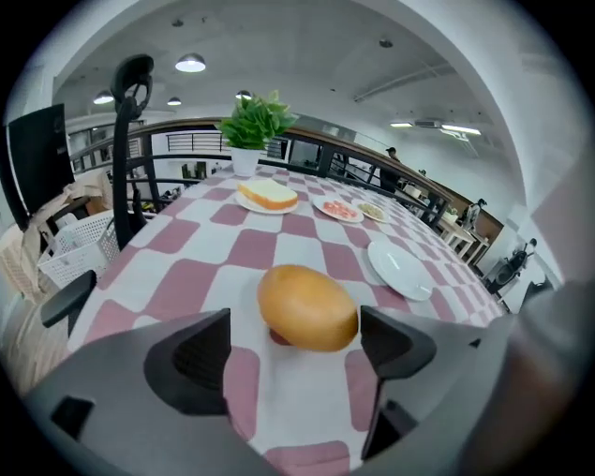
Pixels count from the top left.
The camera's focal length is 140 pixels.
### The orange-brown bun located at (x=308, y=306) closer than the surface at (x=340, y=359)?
Yes.

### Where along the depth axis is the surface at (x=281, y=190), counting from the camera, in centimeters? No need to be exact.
35 cm.

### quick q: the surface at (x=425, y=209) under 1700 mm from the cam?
Yes.

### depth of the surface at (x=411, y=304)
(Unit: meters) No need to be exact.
0.18 m.

